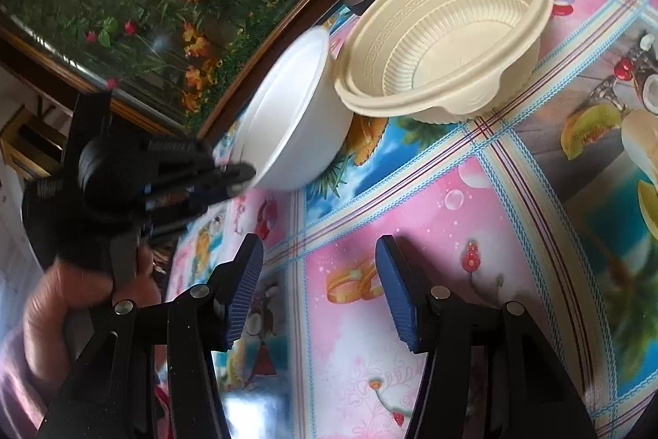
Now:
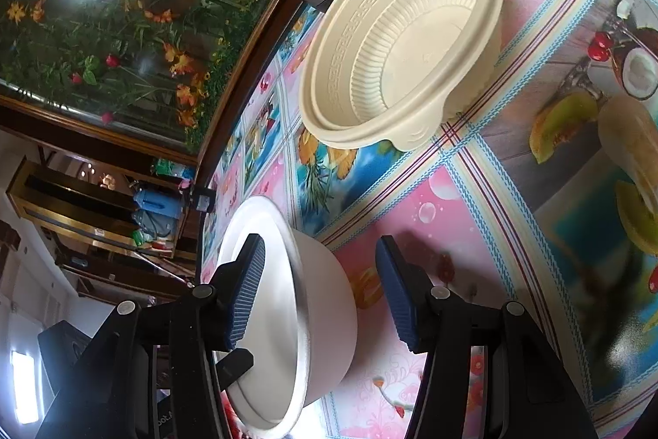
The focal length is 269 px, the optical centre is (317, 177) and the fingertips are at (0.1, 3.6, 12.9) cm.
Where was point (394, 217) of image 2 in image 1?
[416, 203]
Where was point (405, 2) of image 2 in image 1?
[448, 11]
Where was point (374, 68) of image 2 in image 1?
[408, 66]
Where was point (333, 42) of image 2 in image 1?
[373, 32]
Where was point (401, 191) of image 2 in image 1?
[426, 179]
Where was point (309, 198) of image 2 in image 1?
[318, 183]
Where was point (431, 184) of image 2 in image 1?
[460, 173]
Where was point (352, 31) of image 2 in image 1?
[394, 26]
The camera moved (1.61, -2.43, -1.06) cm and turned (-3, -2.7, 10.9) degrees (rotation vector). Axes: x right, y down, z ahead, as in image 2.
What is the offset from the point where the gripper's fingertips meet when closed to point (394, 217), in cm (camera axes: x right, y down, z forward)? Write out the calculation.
Same point in image 1: (416, 203)
Lens distortion: small
Corrected for the turn = (416, 203) rotated by (3, 2.7, -10.9) degrees = (432, 169)
Disparity in y = 169 - 217 = -48 px
Pixels from centre = 169 - 177 = -8 px
Depth = (focal length · move down - pixels from centre · move ahead) / disparity = (269 · (-2.43) - (-8) · (-1.06)) / (-48) = (-653.67 - 8.48) / (-48) = -662.15 / (-48) = 13.8 cm
Right of the camera ≈ 4.1 cm
Down from the camera ≈ 2.1 cm
From the fingertips = (right, down, depth) - fingertips = (4.1, 2.1, 13.8) - (0.1, 3.6, 12.9) = (4.0, -1.5, 0.9) cm
Is that point where the fingertips would close? maybe
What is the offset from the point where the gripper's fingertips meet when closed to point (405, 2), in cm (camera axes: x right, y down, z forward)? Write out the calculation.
Same point in image 1: (448, 11)
Lens distortion: too large to triangulate
Depth by eye ≈ 15.1 cm
Right of the camera ≈ 6.2 cm
Down from the camera ≈ -12.2 cm
From the fingertips = (right, down, depth) - fingertips = (6.2, -12.2, 15.1) - (0.1, 3.6, 12.9) = (6.1, -15.8, 2.2) cm
Is that point where the fingertips would close? no
